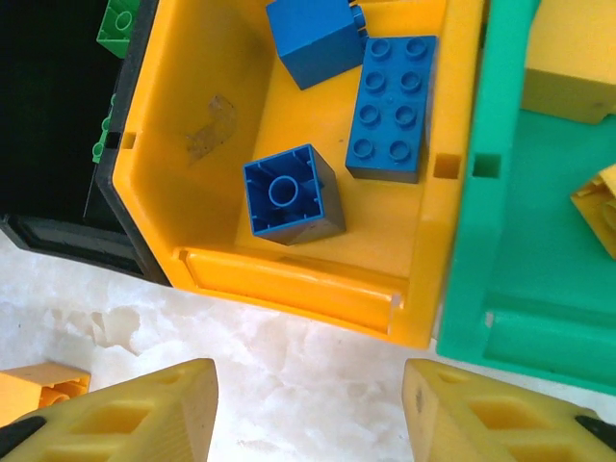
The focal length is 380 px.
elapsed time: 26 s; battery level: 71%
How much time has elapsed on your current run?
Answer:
26 seconds
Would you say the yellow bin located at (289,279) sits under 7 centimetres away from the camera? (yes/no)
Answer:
no
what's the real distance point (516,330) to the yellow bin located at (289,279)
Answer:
around 8.1 centimetres
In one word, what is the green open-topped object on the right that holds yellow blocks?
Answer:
Bin
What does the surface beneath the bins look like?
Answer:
Pale, mottled, off-white surface
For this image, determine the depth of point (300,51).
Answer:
around 17.8 centimetres
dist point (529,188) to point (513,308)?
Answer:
around 6.5 centimetres
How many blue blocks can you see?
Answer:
You can see three blue blocks.
